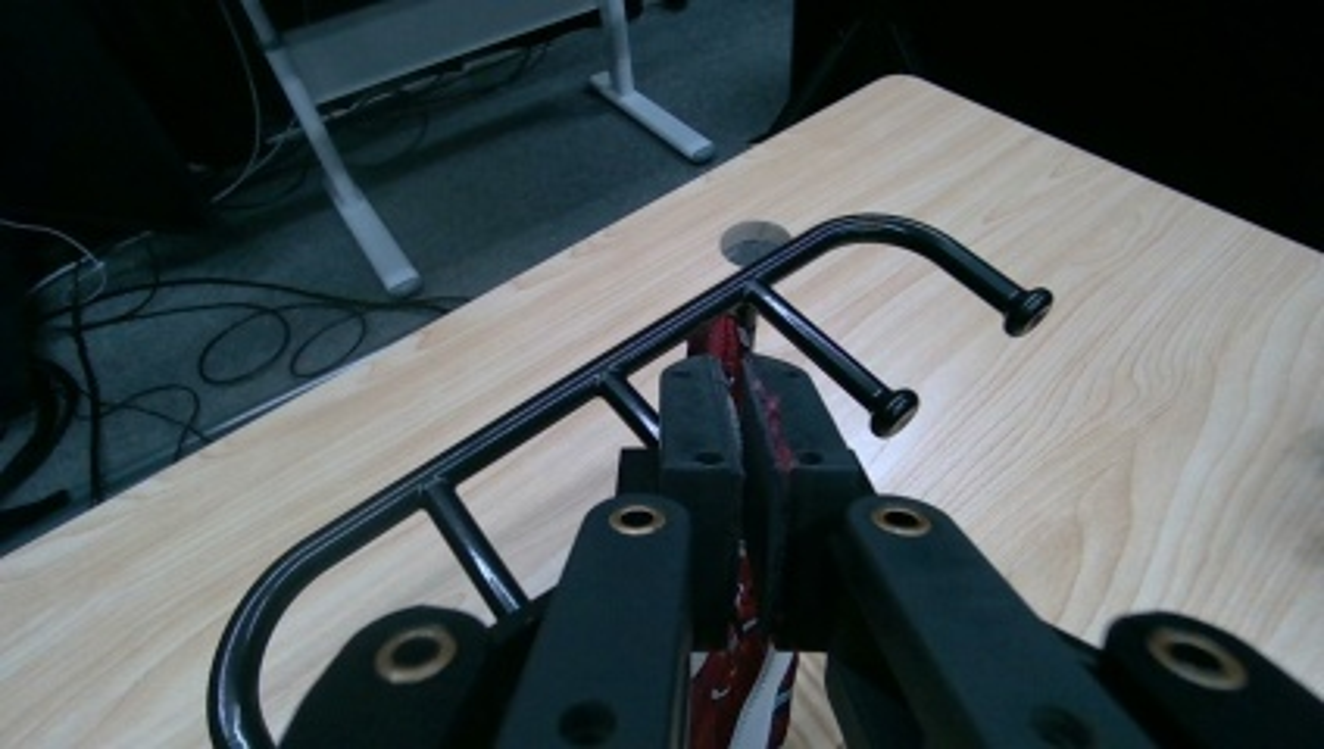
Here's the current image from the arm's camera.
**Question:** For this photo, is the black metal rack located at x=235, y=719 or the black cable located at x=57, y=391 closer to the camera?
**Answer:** The black metal rack is nearer the lens.

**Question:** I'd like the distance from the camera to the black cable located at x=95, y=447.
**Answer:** That's 119.6cm.

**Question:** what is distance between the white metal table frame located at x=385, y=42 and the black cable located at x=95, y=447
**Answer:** About 95.8cm.

